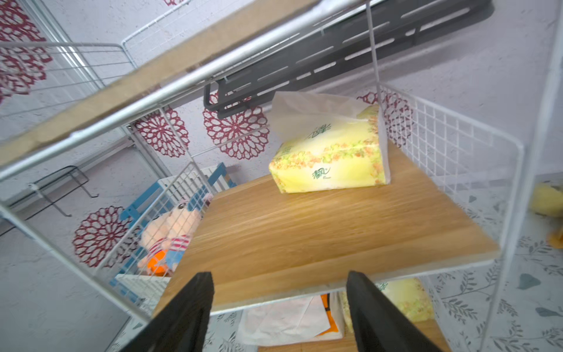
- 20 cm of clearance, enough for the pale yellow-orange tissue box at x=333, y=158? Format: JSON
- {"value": true}
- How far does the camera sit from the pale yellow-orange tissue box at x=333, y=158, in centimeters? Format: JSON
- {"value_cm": 20.0}
